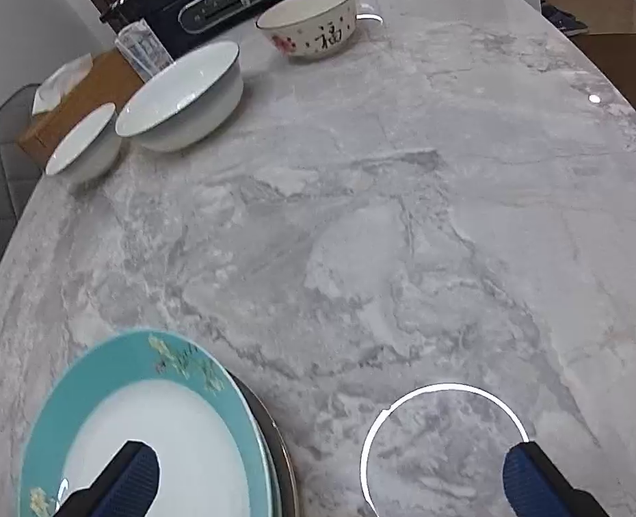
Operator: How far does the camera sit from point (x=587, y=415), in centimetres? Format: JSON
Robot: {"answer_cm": 15.2}
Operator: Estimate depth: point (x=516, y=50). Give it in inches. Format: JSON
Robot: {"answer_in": 12.6}
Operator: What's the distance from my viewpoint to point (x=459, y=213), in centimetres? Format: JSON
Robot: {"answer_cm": 24.0}
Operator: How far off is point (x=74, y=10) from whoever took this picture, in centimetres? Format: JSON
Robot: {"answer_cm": 129.4}
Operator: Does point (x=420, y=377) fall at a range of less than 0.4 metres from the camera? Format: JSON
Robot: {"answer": true}
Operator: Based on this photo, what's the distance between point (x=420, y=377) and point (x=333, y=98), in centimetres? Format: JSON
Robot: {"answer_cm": 26.3}
